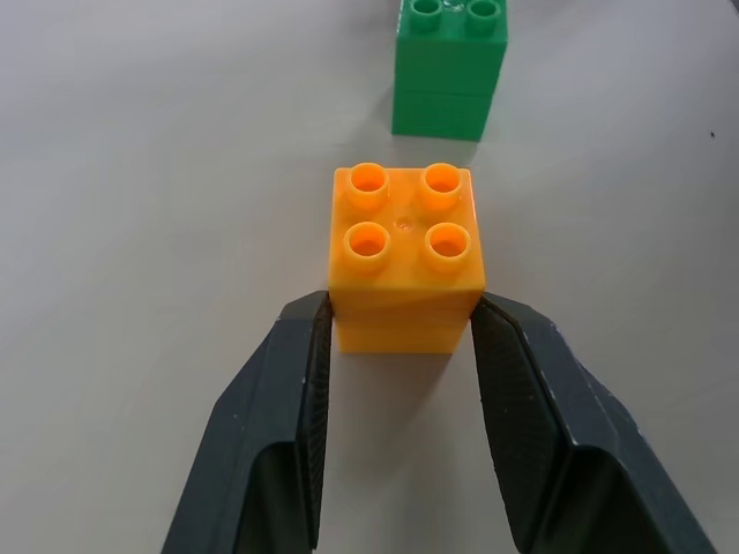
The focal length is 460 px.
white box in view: no
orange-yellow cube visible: yes
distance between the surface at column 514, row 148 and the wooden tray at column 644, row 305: no wooden tray in view
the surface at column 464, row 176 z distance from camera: 0.10 m
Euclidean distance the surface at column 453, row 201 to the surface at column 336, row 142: 0.08 m
